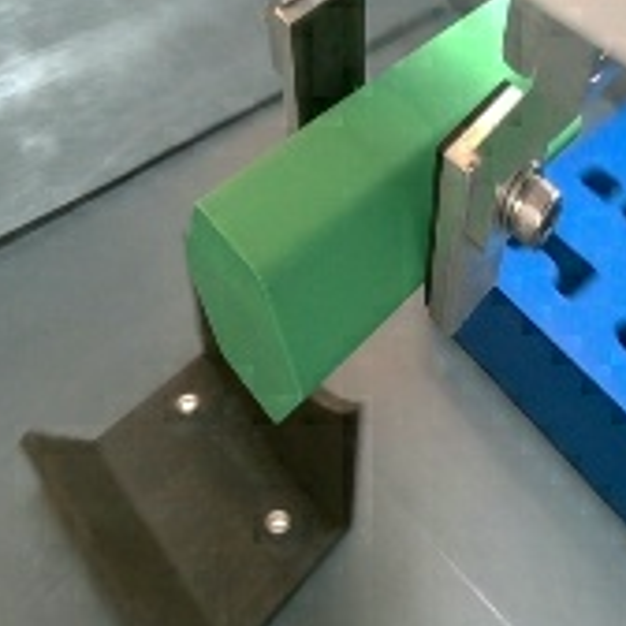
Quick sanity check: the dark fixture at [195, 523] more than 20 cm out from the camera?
Yes.
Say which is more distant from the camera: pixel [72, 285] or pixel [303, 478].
Pixel [72, 285].
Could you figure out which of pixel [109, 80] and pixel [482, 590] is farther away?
Pixel [109, 80].
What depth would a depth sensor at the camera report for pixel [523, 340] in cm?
31.3 cm.
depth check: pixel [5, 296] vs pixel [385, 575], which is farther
Pixel [5, 296].
